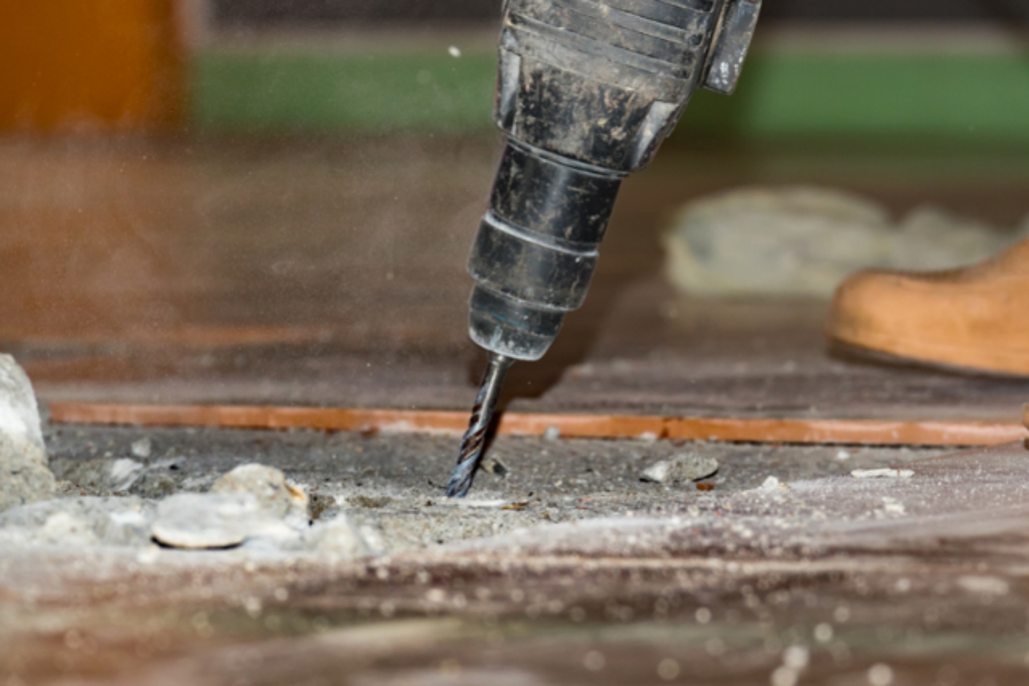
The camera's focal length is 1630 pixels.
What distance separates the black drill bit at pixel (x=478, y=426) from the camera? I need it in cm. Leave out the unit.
85.2
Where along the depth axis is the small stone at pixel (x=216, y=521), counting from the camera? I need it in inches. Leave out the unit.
29.5
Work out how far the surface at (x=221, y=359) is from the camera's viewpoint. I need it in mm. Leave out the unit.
1103
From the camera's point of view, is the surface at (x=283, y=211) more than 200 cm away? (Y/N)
N
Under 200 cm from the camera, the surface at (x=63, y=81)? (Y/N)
Y
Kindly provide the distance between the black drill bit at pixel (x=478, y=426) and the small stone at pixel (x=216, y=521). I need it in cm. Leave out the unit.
16.2
